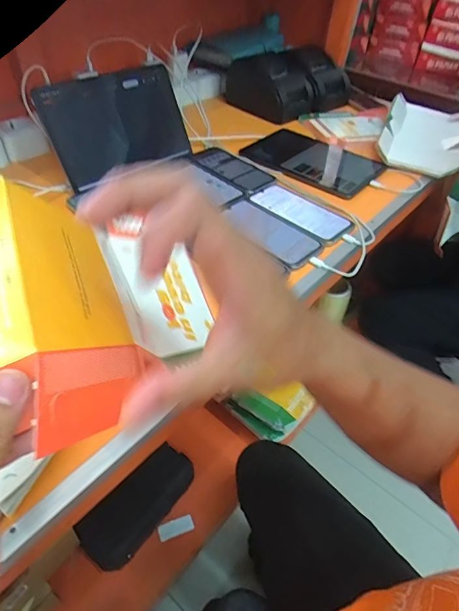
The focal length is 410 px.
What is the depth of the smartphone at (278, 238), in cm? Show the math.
Opposite edges: (230, 207), (309, 258)
True size parallel to the image plane ≈ 14.4 cm
Size in the image = √((309 − 230)² + (258 − 207)²) = 94 px
Depth = focal length × true size ÷ size in the image = 410 × 14.4 ÷ 94 = 62.8 cm
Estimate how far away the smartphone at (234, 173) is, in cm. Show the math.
Opposite edges: (202, 151), (265, 187)
True size parallel to the image plane ≈ 13.5 cm
Size in the image = √((265 − 202)² + (187 − 151)²) = 73 px
Depth = focal length × true size ÷ size in the image = 410 × 13.5 ÷ 73 = 75.8 cm
